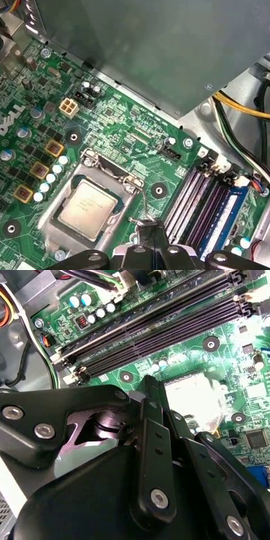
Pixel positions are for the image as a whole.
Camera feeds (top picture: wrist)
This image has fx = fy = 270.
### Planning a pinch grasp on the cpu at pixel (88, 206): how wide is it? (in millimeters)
30mm.

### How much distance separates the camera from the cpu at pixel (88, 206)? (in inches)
7.4in.

